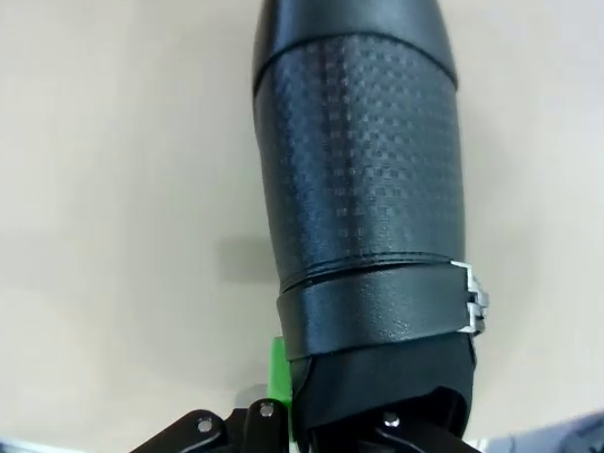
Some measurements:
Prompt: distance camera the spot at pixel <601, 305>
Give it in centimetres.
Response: 26.6 centimetres

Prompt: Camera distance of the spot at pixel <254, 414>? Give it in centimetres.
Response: 10.3 centimetres

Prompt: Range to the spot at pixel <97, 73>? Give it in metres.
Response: 0.186 metres

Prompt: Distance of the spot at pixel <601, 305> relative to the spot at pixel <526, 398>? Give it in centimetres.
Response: 10.2 centimetres

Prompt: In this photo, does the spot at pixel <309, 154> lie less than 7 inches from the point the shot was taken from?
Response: yes

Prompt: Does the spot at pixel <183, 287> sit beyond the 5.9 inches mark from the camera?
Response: yes

